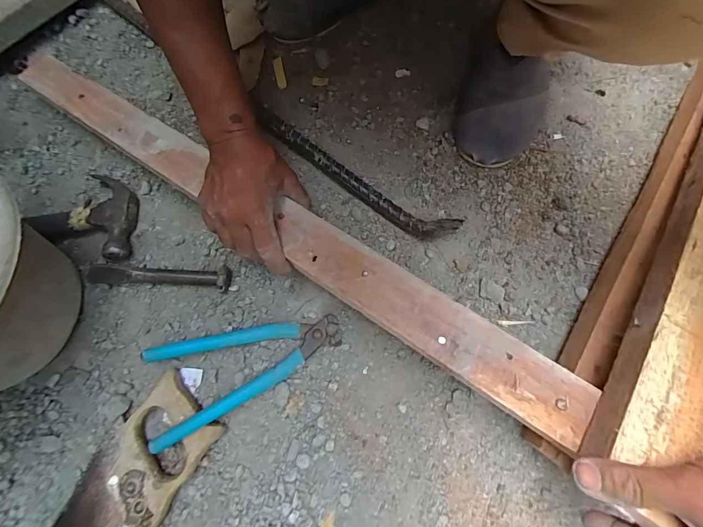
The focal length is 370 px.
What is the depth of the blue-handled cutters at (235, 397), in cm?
41.2
